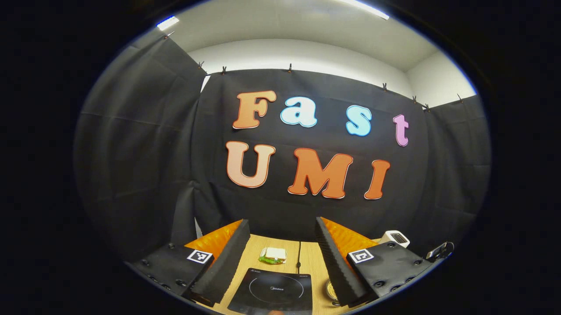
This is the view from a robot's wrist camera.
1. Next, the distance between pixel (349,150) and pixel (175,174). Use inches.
about 43.9 in
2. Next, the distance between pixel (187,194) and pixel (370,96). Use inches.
about 59.3 in
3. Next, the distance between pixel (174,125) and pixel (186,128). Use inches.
about 4.8 in
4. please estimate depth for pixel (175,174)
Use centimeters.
about 75.3 cm
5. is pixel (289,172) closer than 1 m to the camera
yep
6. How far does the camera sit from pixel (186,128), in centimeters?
about 82.4 cm
